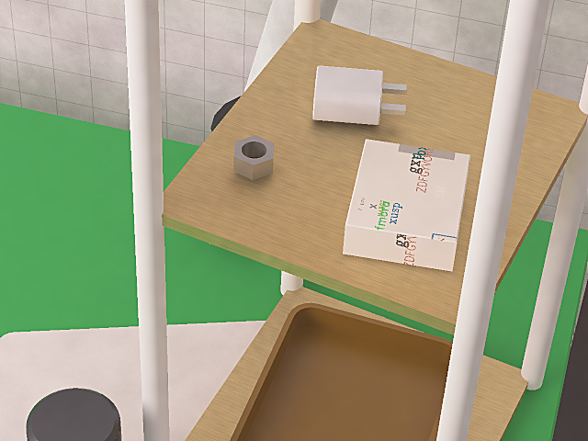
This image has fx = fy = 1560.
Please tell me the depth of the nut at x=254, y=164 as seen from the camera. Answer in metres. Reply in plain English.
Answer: That's 1.010 m.
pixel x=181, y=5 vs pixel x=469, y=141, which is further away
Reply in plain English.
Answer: I'd go with pixel x=181, y=5.
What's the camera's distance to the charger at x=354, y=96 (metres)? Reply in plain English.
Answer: Maybe 1.047 m.
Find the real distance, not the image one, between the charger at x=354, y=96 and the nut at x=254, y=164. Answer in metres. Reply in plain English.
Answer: It comes to 0.090 m.
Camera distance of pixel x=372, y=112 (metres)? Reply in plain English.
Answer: 1.050 m, roughly.
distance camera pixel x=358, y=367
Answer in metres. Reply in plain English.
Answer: 1.281 m from the camera.
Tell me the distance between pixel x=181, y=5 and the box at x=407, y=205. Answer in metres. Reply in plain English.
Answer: They're about 0.674 m apart.
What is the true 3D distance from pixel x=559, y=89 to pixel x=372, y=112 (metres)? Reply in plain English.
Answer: Around 0.521 m.
